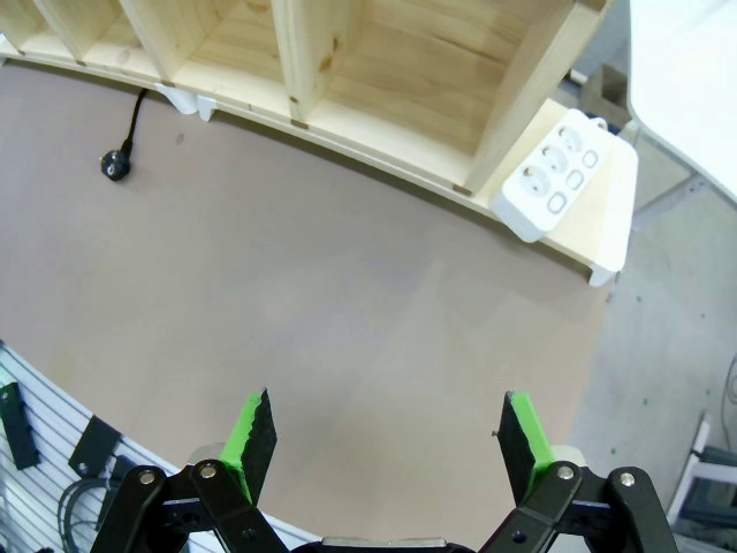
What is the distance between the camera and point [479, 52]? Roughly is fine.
approximately 45 centimetres
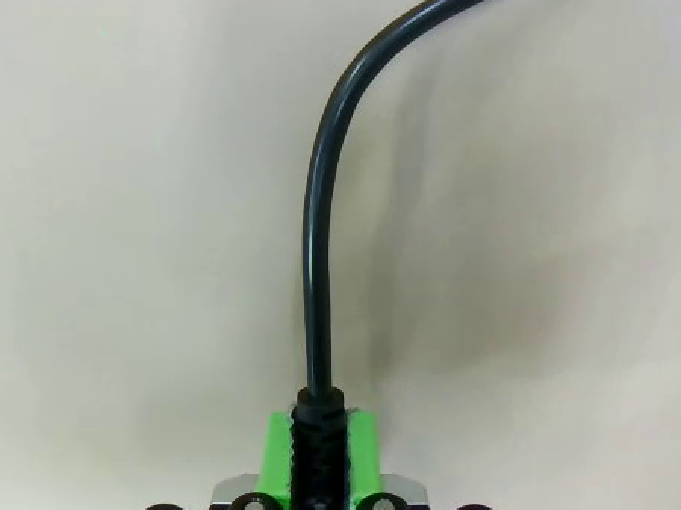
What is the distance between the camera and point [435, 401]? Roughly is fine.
approximately 18 centimetres
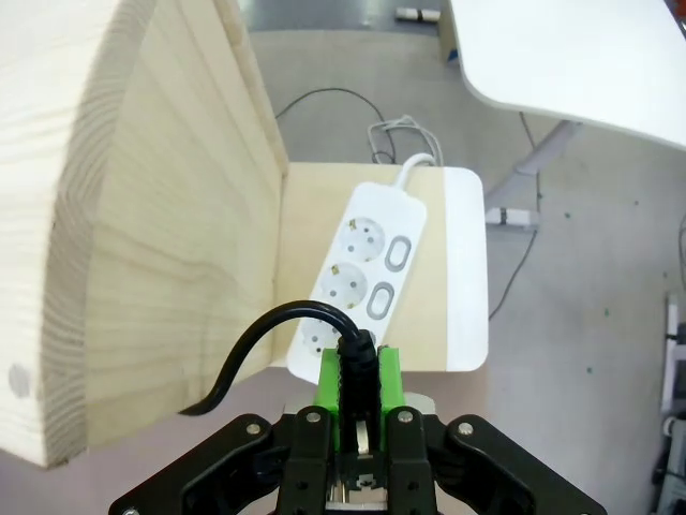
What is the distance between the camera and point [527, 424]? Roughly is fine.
approximately 122 centimetres
